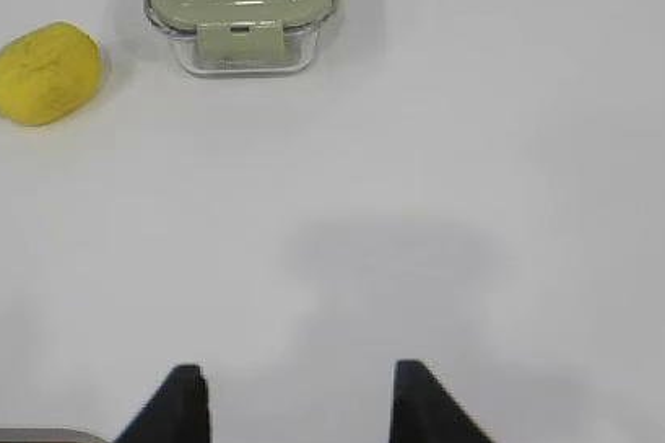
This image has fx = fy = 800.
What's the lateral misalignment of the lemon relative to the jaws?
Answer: 12.8 centimeters left
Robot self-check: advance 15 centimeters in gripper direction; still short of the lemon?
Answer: yes
